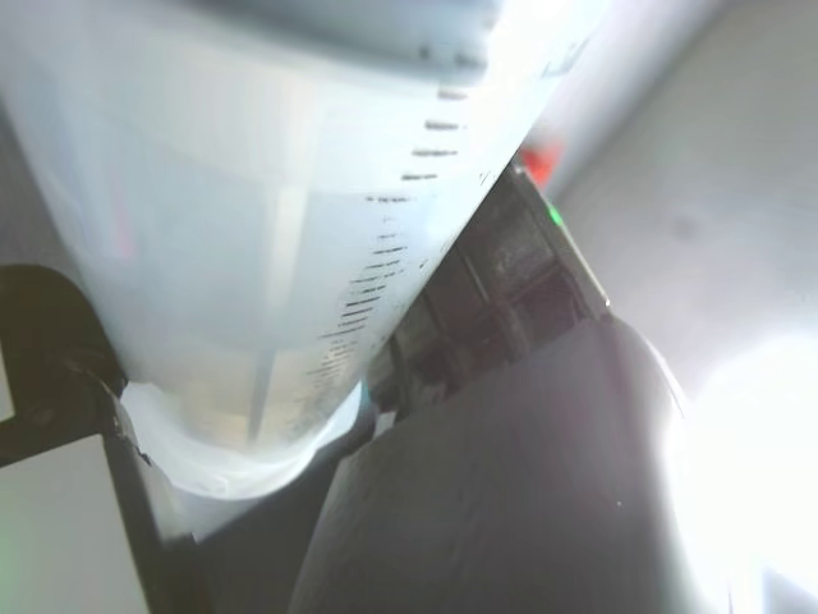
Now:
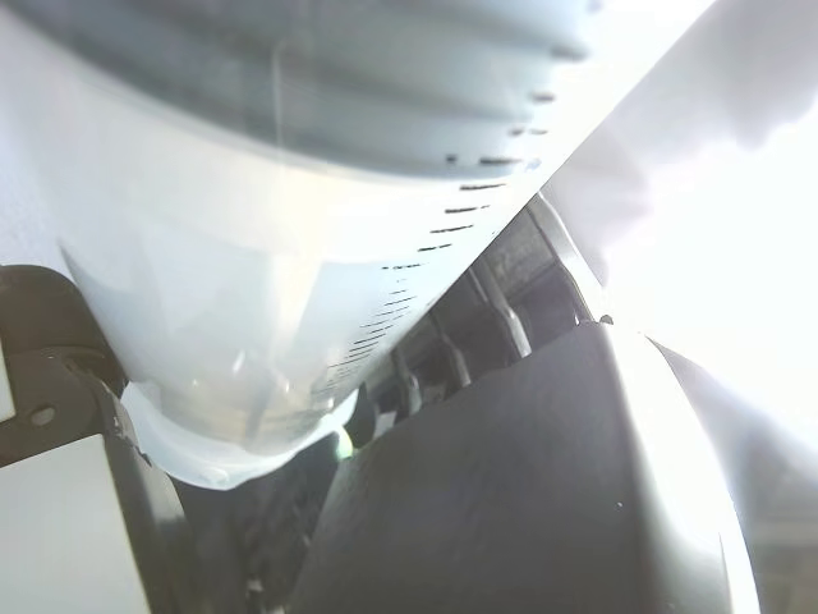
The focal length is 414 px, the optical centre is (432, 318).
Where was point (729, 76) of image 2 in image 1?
[782, 304]
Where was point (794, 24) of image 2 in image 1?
out of view
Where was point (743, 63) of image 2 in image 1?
[795, 296]
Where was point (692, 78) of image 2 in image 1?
[750, 302]
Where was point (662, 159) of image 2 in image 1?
[721, 360]
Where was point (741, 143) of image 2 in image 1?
[794, 358]
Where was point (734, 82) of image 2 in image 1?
[787, 309]
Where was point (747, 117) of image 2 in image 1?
[798, 337]
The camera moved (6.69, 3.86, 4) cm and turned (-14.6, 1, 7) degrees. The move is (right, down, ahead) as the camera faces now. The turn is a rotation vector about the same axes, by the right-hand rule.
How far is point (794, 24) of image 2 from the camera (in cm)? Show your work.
In image 1: out of view, so can't triangulate
Depth by eye ≈ 25.9 cm
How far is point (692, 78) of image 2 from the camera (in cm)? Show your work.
In image 1: (750, 302)
Lens distortion: small
With the camera's turn undone = (750, 302) rotated by (14.6, -1, -7) degrees = (745, 153)
Disparity in y = 153 - 78 = 75 px
Pixels from centre = 153 - 318 = -165 px
Depth = (focal length × move down - pixels from centre × move ahead) / disparity = (414 × 3.86 - (-165) × 4) / 75 = (1598.04 - (-660)) / 75 = 2258.04 / 75 = 30.1 cm
